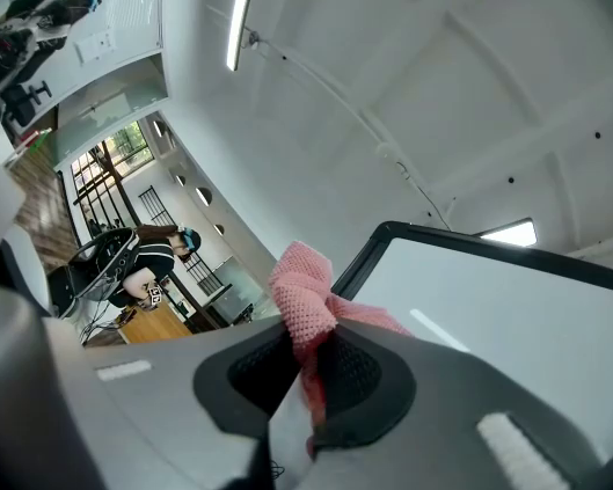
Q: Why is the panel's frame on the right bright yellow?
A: The frame of the panel on the right is actually black, not yellow.
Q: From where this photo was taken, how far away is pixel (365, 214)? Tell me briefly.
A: Close to 2.6 meters.
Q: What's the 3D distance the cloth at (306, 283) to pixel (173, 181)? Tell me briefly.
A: I get 9.2 meters.
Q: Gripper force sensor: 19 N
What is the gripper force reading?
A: The gripper force sensor reads 19 N.
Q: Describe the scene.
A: A gripper holds a bunched pink textured cloth in a bright room with a white ceiling and lights. A dark-framed white panel is on the right. On the left, a person in a dark cap sits on a chair, with windows and a wooden floor nearby.
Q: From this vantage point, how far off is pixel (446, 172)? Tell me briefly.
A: Maybe 1.5 meters.
